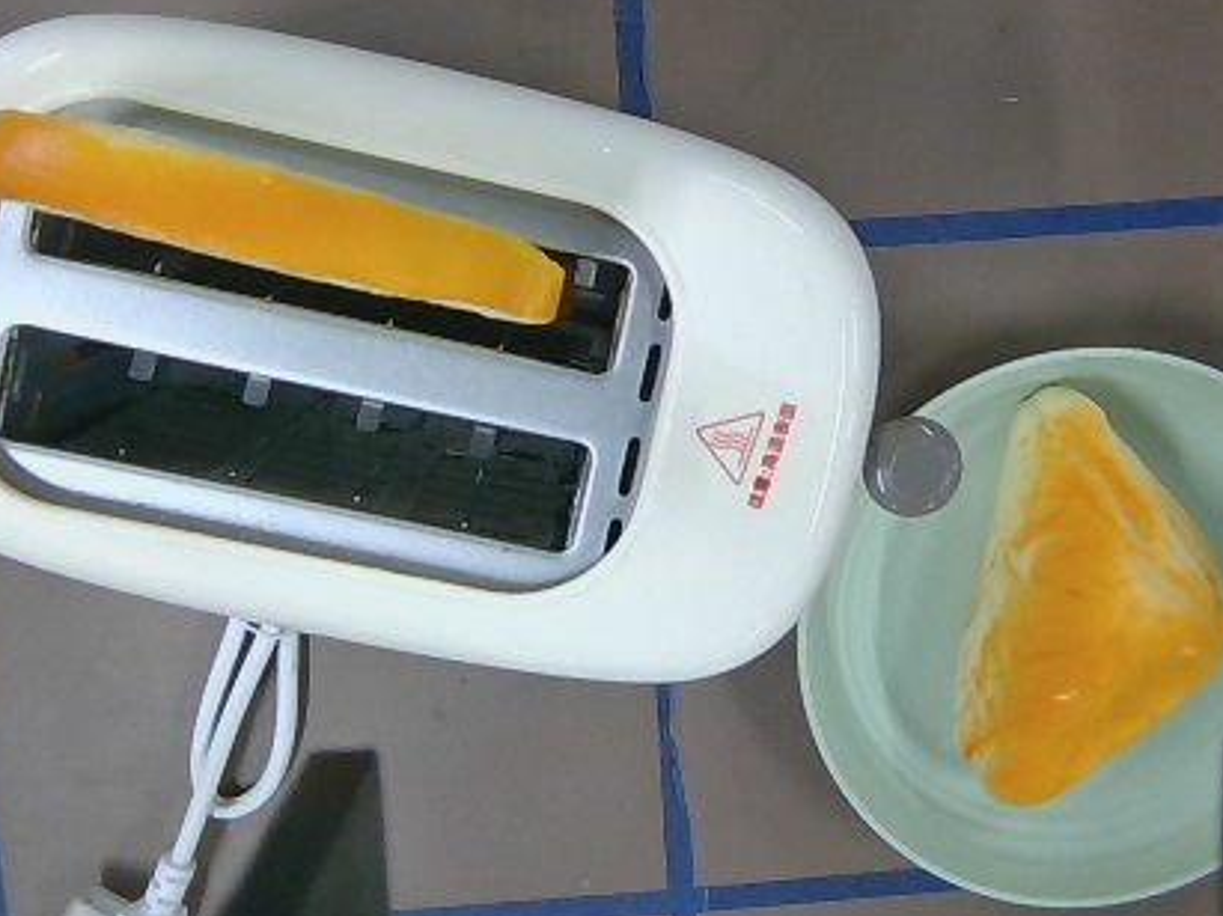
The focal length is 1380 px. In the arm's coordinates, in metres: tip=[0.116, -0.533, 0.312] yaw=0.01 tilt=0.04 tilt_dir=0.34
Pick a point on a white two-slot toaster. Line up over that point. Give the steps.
White two-slot toaster: pixel (715, 301)
Where the gripper would land: (721, 479)
Error right in the image ≈ -0.001 m
Error up in the image ≈ 0.040 m
Image right, in the arm's axes = (cos(yaw), sin(yaw)) = (cos(0.01), sin(0.01)) = (1.000, 0.010)
Image up, in the arm's axes = (-sin(yaw), cos(yaw)) = (-0.010, 1.000)
Move = error right * image right + error up * image up = -0.001 * (1.000, 0.010) + 0.040 * (-0.010, 1.000) = (-0.001, 0.040) m
Goal = tip + move = (0.116, -0.533) + (-0.001, 0.040) = (0.115, -0.493) m
Length of the move = sqrt((-0.001)^2 + 0.040^2) = 0.040 m
Lined up to begin with (within 0.02 m)? 0.040 >= 0.02, so no
